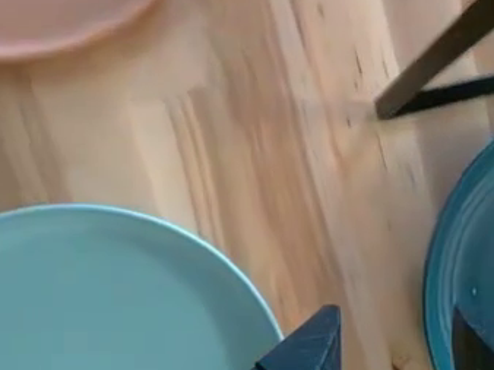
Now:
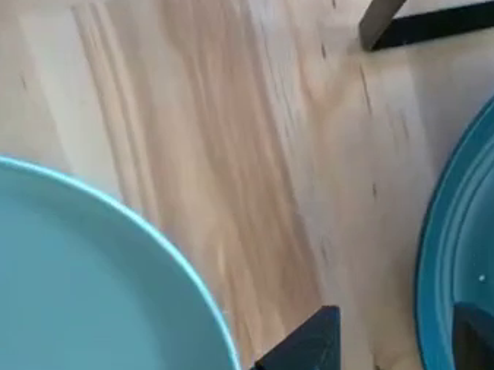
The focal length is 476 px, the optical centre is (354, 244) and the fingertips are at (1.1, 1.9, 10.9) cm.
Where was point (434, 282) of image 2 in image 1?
[438, 295]
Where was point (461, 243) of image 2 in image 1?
[457, 264]
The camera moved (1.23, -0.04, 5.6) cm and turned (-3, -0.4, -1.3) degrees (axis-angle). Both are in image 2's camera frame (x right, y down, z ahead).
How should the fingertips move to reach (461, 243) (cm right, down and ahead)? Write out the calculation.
Match in image 1: (457, 264)
Lens distortion: small
Without the rotation = (457, 264) rotated by (3, 0.4, 1.3) degrees = (460, 241)
Parallax in y = 241 − 243 = -2 px, too small to triangulate
Depth by eye ≈ 19.8 cm
Right of the camera = (x − centre x) × depth / focal length = (461 − 354) × 19.8 / 476 = 4.5 cm
Down from the camera = (y − centre y) × depth / focal length = (243 − 244) × 19.8 / 476 = 0.0 cm
Offset = (right, down, depth) − fingertips = (4.5, 0.0, 19.8) − (1.1, 1.9, 10.9) = (3.4, -1.9, 8.9) cm
Between the fingers? no
